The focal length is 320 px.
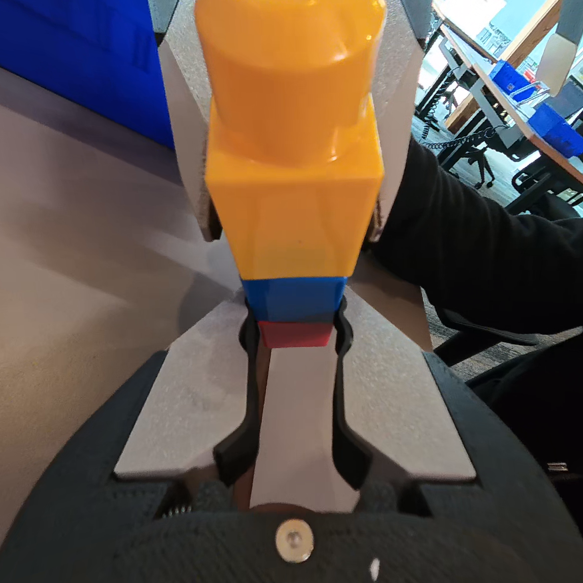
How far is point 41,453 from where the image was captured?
0.439 feet

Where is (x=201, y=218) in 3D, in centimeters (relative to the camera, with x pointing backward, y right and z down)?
(-8.1, -2.2, -1.7)

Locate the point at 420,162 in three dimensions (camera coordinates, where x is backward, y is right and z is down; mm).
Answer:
(-286, 113, -110)

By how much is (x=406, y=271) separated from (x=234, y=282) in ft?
0.632

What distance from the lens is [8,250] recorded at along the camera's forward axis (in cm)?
17.8

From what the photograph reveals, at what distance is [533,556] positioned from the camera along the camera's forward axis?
47mm

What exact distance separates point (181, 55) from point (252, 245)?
6.5 cm

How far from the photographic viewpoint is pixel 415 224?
0.307 m

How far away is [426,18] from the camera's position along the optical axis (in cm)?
10.8

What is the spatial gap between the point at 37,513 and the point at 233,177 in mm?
67

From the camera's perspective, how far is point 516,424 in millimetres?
354

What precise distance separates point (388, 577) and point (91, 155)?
29.0 cm

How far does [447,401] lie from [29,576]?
0.278 ft

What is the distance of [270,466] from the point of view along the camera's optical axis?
0.560 feet

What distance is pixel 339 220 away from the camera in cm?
6.7

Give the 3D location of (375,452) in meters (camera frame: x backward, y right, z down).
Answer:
(-0.064, 0.018, 0.034)

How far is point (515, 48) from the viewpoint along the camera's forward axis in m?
3.373
